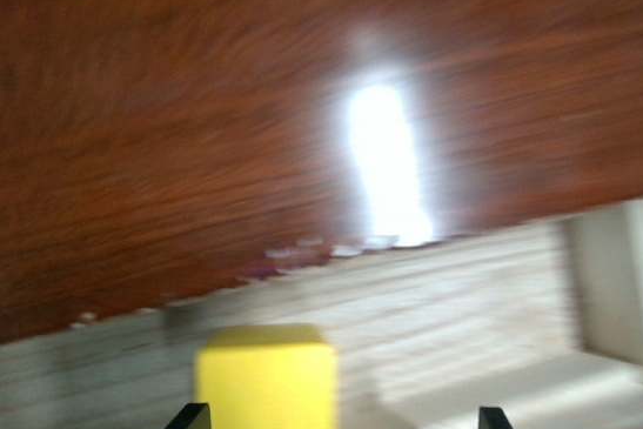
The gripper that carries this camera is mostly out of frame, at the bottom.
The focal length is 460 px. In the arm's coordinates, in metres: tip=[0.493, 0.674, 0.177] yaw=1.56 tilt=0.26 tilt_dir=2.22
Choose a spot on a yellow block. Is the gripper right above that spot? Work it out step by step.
Yellow block: pixel (267, 401)
Spot straight below the gripper: (330, 378)
Gap right in the picture ≈ -0.028 m
Gap up in the picture ≈ 0.009 m, after correcting for the viewing angle (in raw pixels, the point is below the landing spot)
Picture right, in the arm's axes = (cos(yaw), sin(yaw)) = (cos(1.56), sin(1.56)) = (0.011, 1.000)
Picture up, in the arm's axes = (-sin(yaw), cos(yaw)) = (-1.000, 0.011)
Move = gap right × picture right + gap up × picture up = -0.028 × (0.011, 1.000) + 0.009 × (-1.000, 0.011) = (-0.009, -0.028) m
New position = tip + move = (0.493, 0.674) + (-0.009, -0.028) = (0.484, 0.646) m
Length of the move = √((-0.009)² + (-0.028)²) = 0.029 m
Lined up (within 0.02 m)? 0.029 ≥ 0.02, so no
